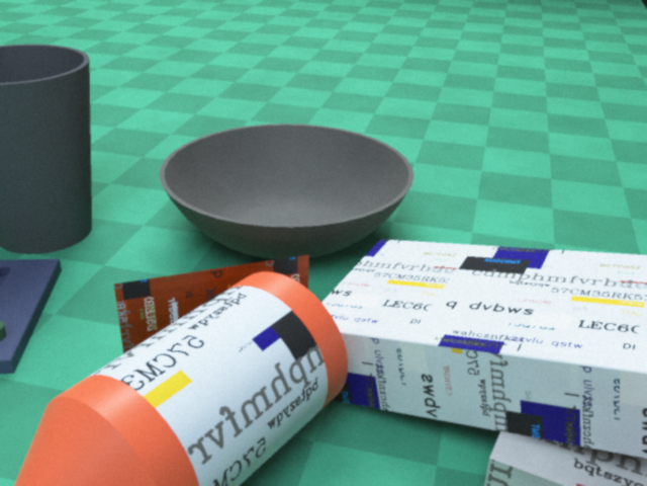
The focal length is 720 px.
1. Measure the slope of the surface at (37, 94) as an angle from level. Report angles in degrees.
84 degrees
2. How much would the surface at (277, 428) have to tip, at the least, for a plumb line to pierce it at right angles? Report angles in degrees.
89 degrees
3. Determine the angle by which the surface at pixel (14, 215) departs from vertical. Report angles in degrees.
6 degrees
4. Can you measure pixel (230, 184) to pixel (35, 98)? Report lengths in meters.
0.15 meters
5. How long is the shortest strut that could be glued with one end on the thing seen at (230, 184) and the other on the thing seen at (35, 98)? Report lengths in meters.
0.04 meters
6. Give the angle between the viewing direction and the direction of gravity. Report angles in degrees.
61 degrees
